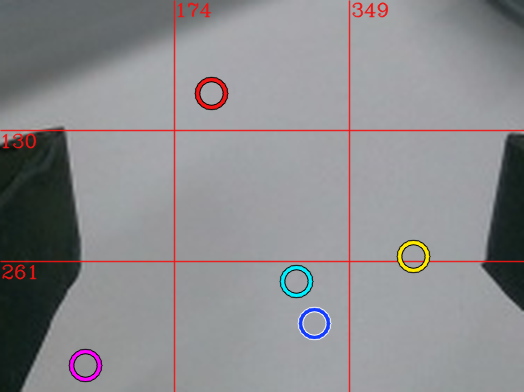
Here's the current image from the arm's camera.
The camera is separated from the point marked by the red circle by 9.3 in.
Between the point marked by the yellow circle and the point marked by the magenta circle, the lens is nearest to the point marked by the magenta circle.
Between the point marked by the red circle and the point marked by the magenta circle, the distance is 4.4 in.
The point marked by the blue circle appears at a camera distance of 7.9 in.
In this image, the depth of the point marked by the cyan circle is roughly 8.1 in.
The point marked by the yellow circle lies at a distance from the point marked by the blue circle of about 1.9 in.
